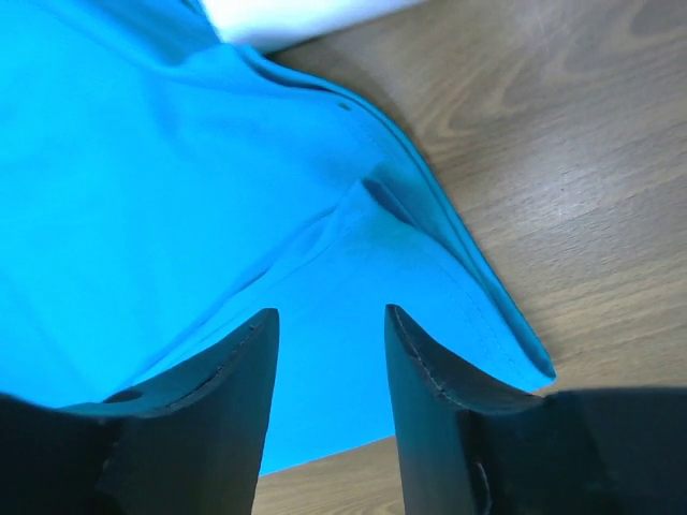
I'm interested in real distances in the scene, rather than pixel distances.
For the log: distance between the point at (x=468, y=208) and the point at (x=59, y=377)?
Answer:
0.32 meters
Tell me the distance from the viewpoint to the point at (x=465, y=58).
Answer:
0.16 meters
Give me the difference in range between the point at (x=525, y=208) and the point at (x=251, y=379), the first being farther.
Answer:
0.07 meters
